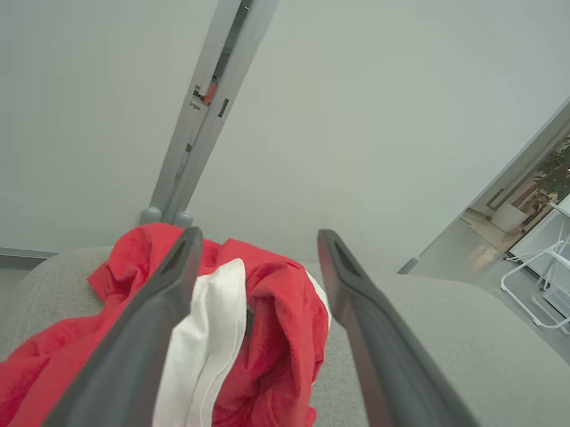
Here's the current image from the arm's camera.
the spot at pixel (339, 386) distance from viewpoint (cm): 30.7
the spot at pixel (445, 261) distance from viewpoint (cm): 235.0
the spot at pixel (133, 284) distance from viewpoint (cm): 22.4
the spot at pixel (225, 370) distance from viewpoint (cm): 16.8
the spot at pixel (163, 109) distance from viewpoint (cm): 49.1
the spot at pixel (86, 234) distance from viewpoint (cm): 57.0
